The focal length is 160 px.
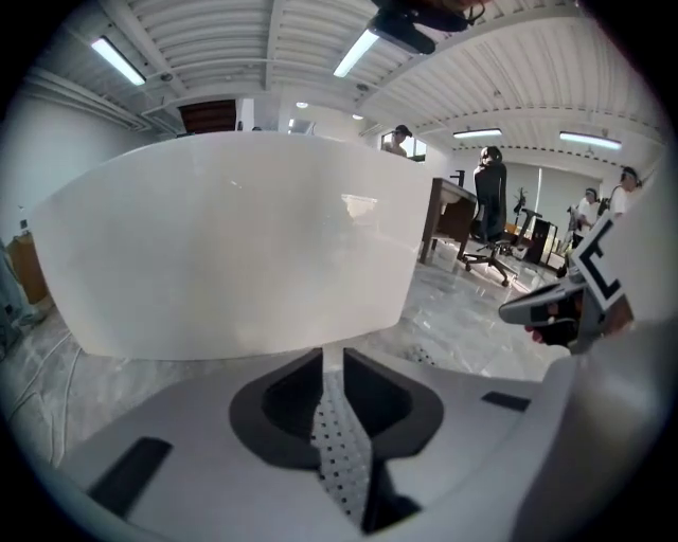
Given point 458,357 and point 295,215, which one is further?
point 458,357

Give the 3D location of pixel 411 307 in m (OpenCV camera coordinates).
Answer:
(0.354, 0.174, 0.720)

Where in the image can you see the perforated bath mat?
(341, 445)

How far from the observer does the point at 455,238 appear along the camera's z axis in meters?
1.62

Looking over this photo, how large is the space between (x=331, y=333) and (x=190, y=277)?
1.333 feet

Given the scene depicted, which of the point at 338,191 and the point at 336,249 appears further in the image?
the point at 336,249

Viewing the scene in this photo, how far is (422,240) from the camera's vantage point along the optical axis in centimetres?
130.5

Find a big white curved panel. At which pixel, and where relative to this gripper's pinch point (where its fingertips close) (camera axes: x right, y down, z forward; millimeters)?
(233, 249), offset (-223, -99, 185)

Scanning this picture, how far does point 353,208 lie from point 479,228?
4.834 ft

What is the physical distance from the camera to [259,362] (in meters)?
0.40

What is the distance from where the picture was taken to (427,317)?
650 mm

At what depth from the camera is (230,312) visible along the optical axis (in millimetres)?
335

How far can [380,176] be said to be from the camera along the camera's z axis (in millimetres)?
363

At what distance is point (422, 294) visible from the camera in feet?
2.75

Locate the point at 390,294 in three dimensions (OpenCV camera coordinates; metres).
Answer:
(0.182, 0.081, 0.535)

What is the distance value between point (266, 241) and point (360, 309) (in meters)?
0.34

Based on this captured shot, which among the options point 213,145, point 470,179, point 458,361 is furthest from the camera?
point 470,179

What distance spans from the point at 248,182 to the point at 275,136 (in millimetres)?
109

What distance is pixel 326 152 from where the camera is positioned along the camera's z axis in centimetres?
29.5
